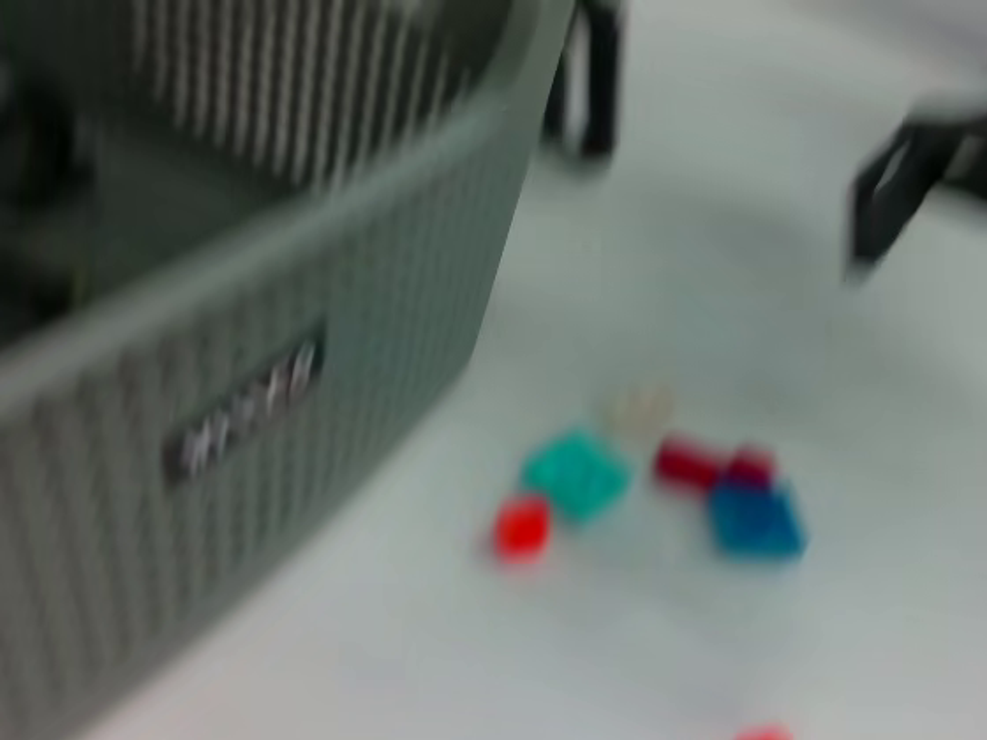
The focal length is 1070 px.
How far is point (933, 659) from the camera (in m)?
0.40
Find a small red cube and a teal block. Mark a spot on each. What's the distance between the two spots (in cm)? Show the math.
Small red cube: pixel (522, 527), depth ≈ 38.1 cm
Teal block: pixel (577, 471), depth ≈ 40.9 cm
Difference in the image plane ≈ 2.8 cm
Depth difference = 40.9 - 38.1 = 2.8 cm
Distance = √(difference in the image plane² + depth difference²) = √(2.8² + 2.8²) = 4.0 cm
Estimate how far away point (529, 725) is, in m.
0.34
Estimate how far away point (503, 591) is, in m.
0.37
